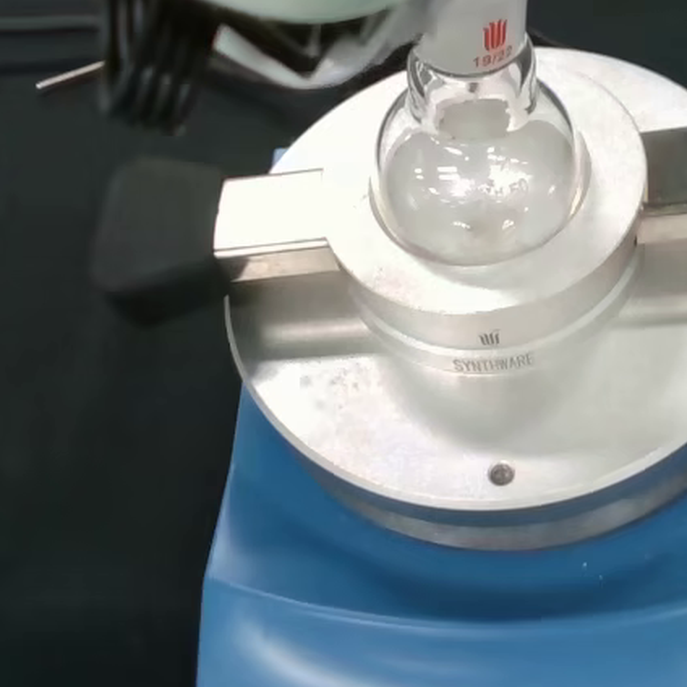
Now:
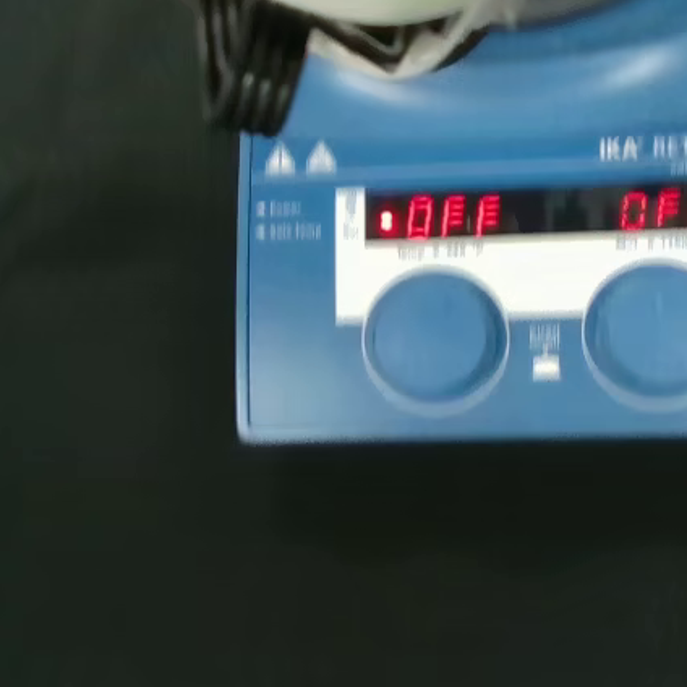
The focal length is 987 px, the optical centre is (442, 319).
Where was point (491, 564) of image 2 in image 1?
out of view
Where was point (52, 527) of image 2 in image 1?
out of view
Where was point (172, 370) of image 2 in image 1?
out of view
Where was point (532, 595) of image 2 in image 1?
out of view
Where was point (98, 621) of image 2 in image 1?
out of view
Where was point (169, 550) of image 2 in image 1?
out of view
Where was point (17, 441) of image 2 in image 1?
out of view
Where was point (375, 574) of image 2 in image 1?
out of view
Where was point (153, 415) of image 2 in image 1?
out of view
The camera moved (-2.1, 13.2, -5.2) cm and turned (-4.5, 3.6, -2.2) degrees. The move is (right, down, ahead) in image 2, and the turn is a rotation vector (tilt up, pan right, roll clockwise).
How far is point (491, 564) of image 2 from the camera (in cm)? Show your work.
In image 1: out of view, so can't triangulate
Depth by eye ≈ 28.6 cm
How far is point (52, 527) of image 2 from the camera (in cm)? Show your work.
In image 1: out of view, so can't triangulate
Depth by eye ≈ 29.9 cm
